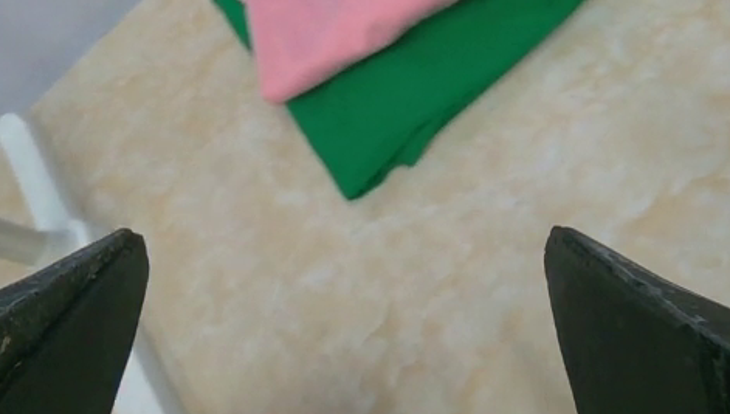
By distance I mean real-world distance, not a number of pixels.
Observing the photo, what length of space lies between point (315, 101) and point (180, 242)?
0.445 ft

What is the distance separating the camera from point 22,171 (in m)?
0.54

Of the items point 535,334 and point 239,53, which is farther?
point 239,53

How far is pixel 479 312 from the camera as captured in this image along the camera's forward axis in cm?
34.0

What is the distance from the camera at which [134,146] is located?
0.52 meters

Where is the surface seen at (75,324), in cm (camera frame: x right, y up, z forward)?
(-4.8, -1.9, 11.3)

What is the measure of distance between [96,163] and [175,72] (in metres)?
0.10

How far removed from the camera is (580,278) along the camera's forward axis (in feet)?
0.42

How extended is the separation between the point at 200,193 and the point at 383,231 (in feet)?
0.49

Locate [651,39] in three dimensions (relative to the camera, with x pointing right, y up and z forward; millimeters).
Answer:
(152, 89, 348)

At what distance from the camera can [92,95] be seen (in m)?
0.57

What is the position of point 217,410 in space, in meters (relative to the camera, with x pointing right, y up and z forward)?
(-0.084, -0.115, 0.392)

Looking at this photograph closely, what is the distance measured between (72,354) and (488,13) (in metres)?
0.32

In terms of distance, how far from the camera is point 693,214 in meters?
0.31

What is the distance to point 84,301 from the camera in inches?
4.57

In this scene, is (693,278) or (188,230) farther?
(188,230)

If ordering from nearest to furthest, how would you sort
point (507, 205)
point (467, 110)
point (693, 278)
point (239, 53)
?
point (693, 278)
point (507, 205)
point (467, 110)
point (239, 53)

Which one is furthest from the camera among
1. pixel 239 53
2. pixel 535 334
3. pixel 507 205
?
pixel 239 53

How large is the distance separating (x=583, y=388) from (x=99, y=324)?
9.0cm

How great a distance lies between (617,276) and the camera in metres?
0.11

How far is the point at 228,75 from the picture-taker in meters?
0.49

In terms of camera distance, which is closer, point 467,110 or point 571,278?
point 571,278

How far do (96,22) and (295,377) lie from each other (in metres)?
0.40
